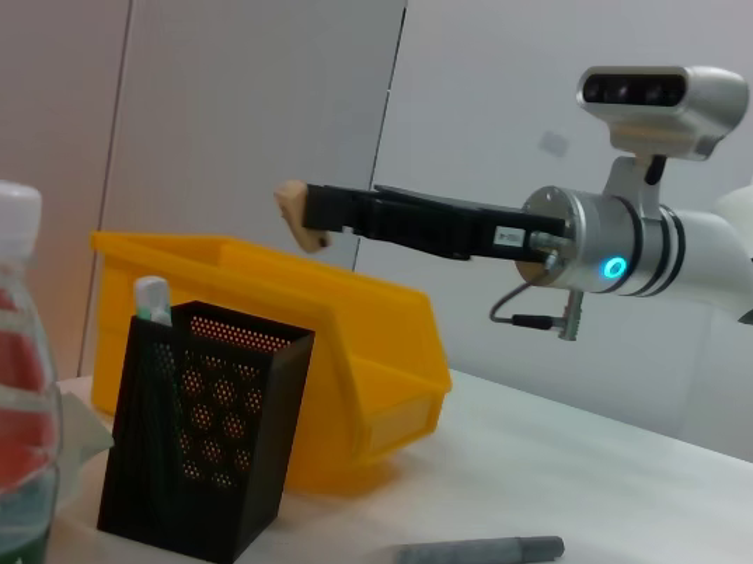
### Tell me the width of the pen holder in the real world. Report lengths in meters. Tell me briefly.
Approximately 0.097 m.

